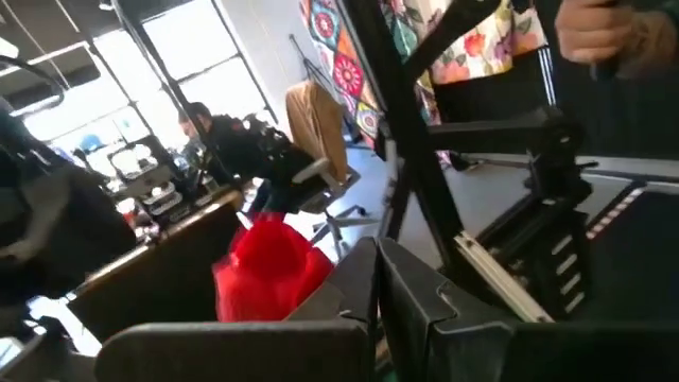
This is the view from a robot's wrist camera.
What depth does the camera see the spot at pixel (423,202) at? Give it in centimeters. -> 41.4 centimeters
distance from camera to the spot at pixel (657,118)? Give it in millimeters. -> 1665 millimeters
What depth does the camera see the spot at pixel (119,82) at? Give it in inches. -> 138.5 inches
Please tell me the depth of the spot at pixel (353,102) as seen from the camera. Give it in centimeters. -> 339.3 centimeters
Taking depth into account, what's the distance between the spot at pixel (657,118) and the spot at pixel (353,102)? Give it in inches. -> 90.8 inches
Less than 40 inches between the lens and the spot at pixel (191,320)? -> Nope
